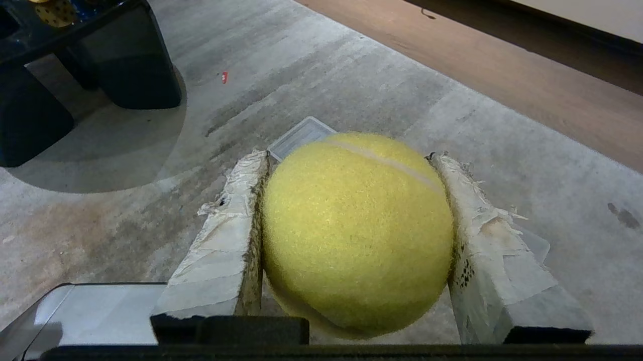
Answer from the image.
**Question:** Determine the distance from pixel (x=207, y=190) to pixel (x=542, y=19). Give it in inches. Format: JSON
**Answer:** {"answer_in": 53.4}

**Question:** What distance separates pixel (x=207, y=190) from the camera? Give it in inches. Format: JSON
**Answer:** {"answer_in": 34.3}

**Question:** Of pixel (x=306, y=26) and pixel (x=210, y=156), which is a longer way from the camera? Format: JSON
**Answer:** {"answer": "pixel (x=306, y=26)"}

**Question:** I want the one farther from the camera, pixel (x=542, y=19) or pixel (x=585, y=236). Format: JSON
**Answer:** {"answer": "pixel (x=542, y=19)"}

